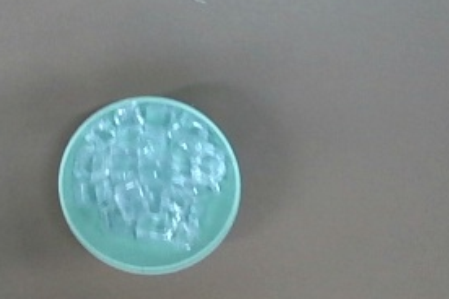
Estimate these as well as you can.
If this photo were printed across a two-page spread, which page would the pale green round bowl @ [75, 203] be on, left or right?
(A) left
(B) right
A

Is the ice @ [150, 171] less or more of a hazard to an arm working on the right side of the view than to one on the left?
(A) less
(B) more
A

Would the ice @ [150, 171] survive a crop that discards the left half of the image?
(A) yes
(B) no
B

